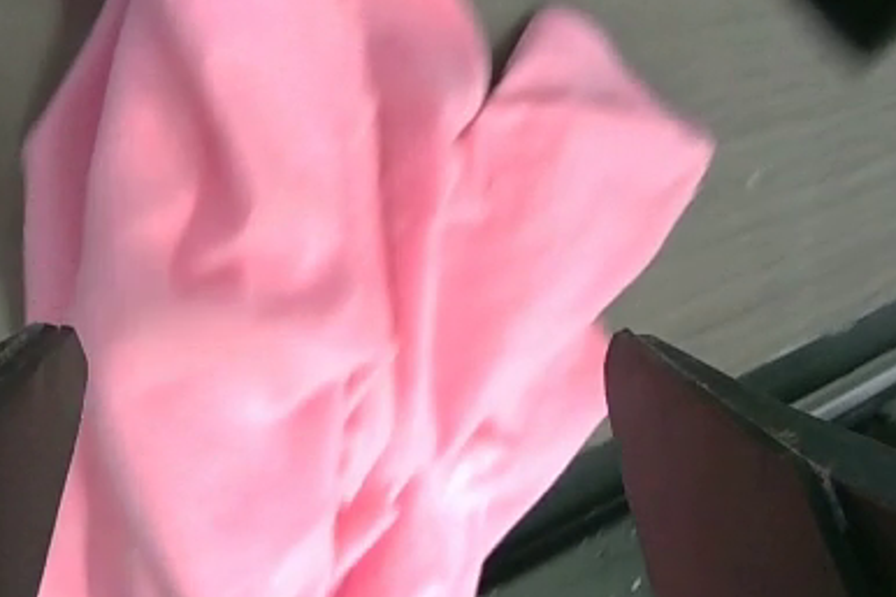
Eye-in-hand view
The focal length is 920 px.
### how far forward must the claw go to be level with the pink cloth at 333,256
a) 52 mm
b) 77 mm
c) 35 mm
b

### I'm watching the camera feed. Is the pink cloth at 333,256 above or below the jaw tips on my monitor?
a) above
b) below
a

